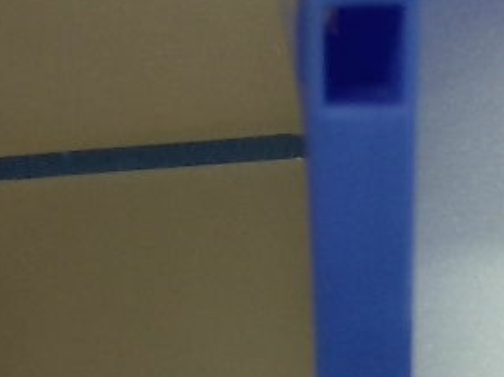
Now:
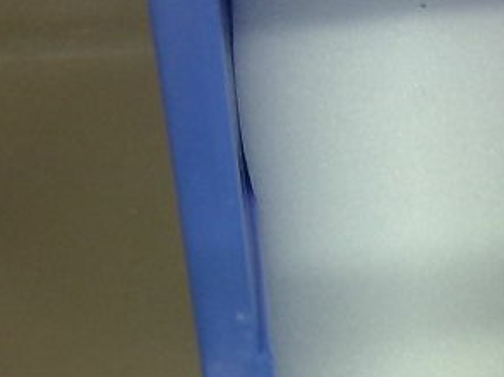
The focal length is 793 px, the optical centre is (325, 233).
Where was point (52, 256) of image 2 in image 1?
out of view
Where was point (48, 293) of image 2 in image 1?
out of view
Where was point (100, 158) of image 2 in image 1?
out of view
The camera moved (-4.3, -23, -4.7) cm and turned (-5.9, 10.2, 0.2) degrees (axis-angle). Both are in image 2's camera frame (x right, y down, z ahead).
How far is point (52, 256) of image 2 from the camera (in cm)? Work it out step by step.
Match in image 1: out of view, so can't triangulate
Estimated depth ~ 28.9 cm
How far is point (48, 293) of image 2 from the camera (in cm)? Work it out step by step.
Match in image 1: out of view, so can't triangulate
Estimated depth ~ 29.3 cm
